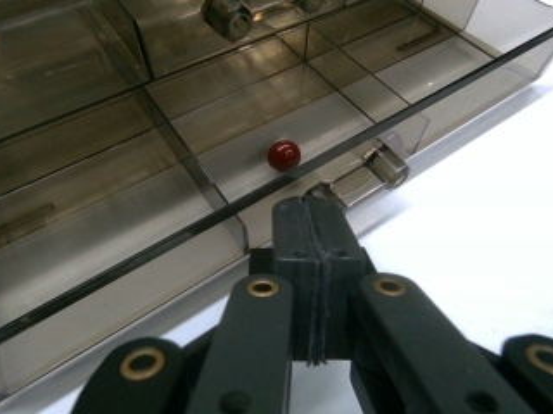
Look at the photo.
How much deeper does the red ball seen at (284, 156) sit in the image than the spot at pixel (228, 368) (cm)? 7.4 cm
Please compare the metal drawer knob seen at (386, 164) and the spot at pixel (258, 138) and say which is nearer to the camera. the metal drawer knob seen at (386, 164)
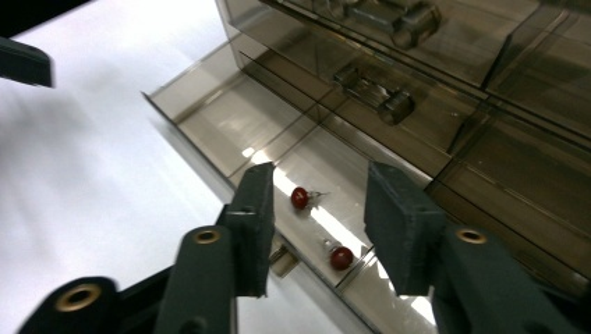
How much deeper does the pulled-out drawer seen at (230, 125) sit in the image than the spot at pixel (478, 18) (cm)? 11.4 cm
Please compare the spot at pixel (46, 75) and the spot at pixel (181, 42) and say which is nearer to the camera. the spot at pixel (46, 75)
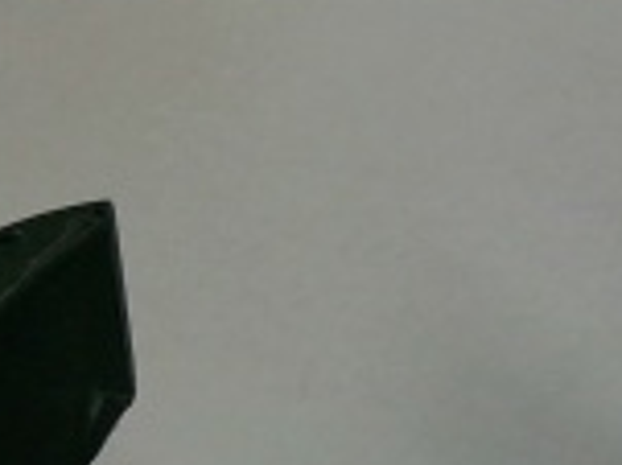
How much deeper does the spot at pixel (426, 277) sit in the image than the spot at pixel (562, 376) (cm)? 2.2 cm
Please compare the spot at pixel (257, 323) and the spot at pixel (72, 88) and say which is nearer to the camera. the spot at pixel (257, 323)
